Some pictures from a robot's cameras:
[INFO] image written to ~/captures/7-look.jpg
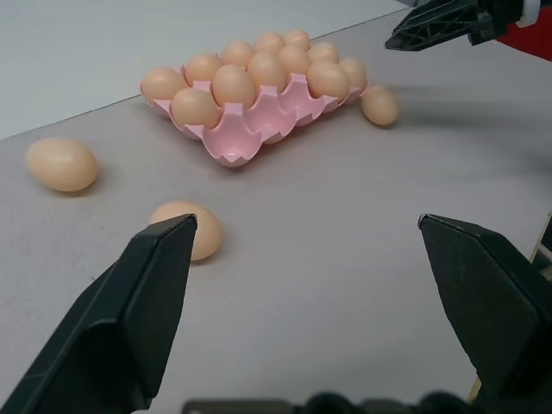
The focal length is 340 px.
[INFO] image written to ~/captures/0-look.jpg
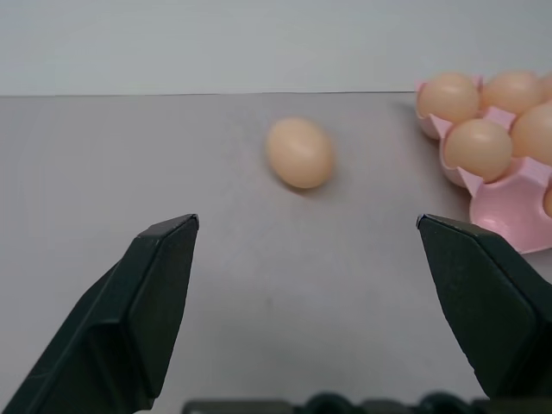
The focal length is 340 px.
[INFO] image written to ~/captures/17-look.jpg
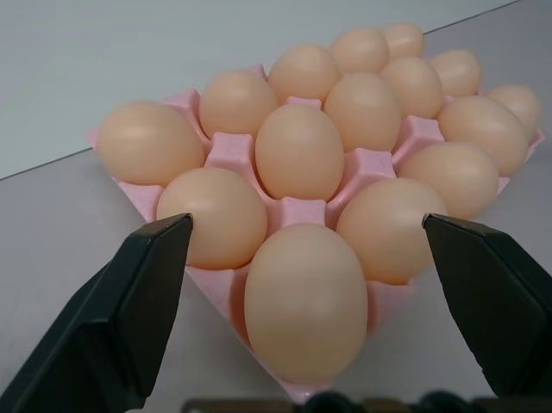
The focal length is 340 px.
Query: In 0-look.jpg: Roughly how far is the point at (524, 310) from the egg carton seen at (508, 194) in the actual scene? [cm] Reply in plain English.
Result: The straight-line distance between the point at (524, 310) and the egg carton seen at (508, 194) is 18.6 centimetres.
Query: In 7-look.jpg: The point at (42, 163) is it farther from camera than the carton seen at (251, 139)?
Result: No
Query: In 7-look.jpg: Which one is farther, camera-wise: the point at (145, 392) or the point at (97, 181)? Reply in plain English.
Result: Checking the point at (145, 392) against the point at (97, 181), the farther from the camera turns out to be the point at (97, 181).
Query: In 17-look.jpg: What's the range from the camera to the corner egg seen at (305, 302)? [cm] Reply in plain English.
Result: The image puts the corner egg seen at (305, 302) at a depth of 8.6 centimetres.
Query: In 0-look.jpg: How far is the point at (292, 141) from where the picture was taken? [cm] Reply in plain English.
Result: The camera is separated from the point at (292, 141) by 20.7 centimetres.
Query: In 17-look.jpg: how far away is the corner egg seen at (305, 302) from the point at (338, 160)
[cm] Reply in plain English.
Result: Measured point to point, the point at (338, 160) and the corner egg seen at (305, 302) are 7.2 centimetres apart.
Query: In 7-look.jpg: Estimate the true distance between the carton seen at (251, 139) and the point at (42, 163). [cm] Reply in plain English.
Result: distance from the carton seen at (251, 139) to the point at (42, 163) is roughly 16.0 centimetres
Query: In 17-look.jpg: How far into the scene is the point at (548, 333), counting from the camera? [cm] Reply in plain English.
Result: The distance between the lens and the point at (548, 333) is 5.9 centimetres.
